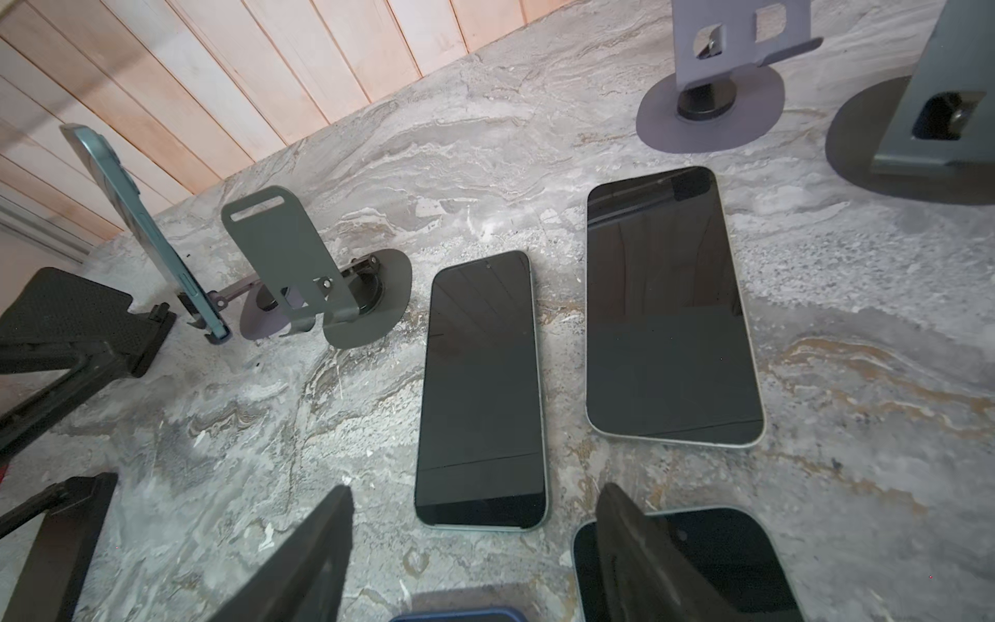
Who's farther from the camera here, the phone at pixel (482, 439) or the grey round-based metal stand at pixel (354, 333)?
grey round-based metal stand
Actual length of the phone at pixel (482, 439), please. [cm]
14.4
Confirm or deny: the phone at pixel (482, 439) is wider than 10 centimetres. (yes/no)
No
